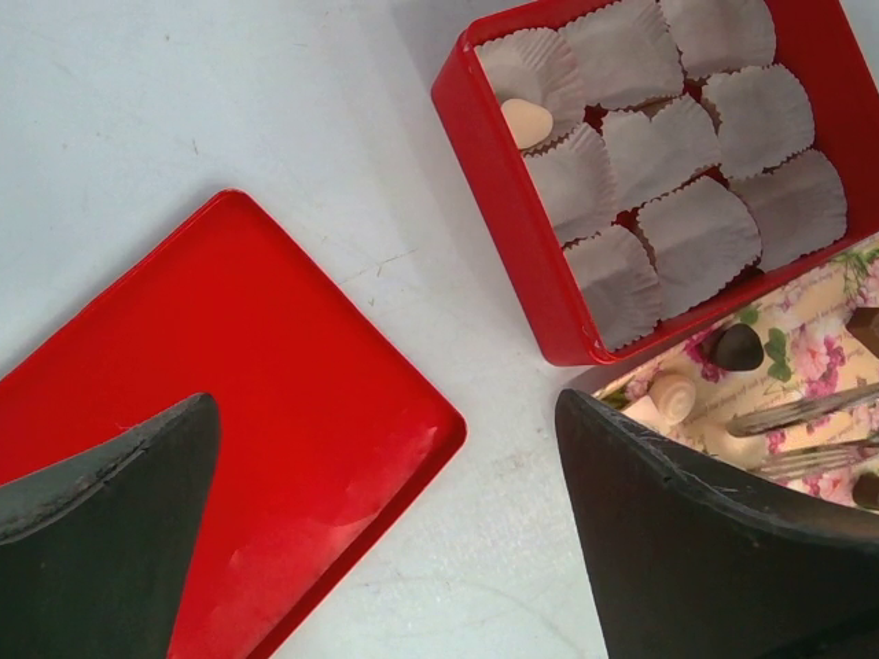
Once the photo is flipped top to bottom, which side of the frame holds the red lid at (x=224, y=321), right or left?
A: right B: left
B
Dragging the red lid to the left in the image: toward the centre or away from the centre?
A: away from the centre B: toward the centre
A
Is the horizontal gap from the red box at (x=819, y=51) to the right edge bigger than half the image width?
A: no B: yes
A
